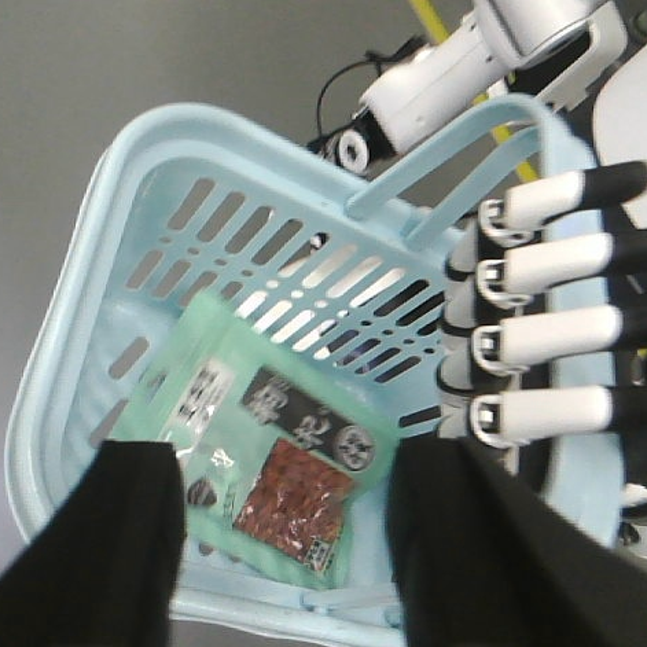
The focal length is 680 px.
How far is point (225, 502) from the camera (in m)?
0.409
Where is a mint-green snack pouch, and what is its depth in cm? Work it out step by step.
Pixel: (278, 445)
Endpoints: (145, 374), (348, 519)
Apparent span = sqrt((348 - 145)^2 + (519 - 374)^2) = 249 px
Real span: about 17.0 cm
Depth = focal length * real span / apparent span = 680 * 17.0 / 249 = 46.4 cm
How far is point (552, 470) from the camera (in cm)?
25.3
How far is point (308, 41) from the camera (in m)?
1.484
